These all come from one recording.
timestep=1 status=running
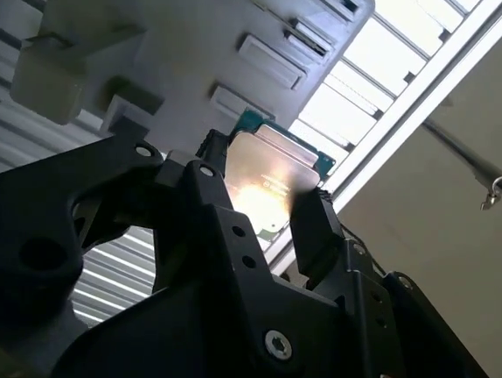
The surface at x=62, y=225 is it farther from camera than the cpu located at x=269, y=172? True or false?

False

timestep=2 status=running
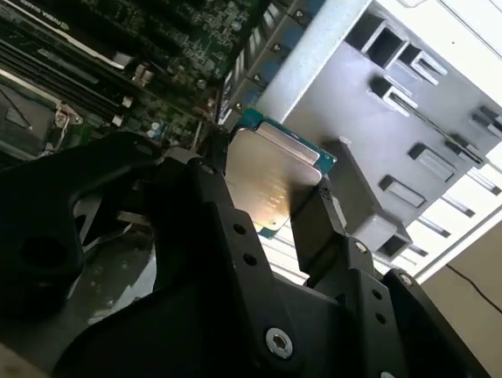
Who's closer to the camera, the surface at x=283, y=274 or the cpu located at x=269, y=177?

The cpu located at x=269, y=177

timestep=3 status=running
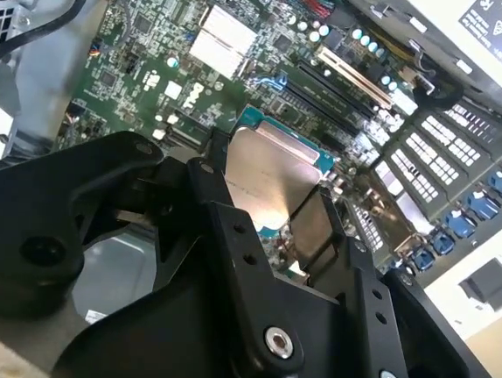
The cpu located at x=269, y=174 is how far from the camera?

148 millimeters

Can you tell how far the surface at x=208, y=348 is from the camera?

64 millimeters

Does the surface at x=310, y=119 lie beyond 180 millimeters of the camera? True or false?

True

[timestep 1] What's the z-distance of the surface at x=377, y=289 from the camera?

93 millimeters

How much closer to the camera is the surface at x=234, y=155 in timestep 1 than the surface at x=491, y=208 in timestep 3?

105 millimeters

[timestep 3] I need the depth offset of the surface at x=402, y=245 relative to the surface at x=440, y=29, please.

126 millimeters

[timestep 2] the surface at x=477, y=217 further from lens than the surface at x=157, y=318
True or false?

True

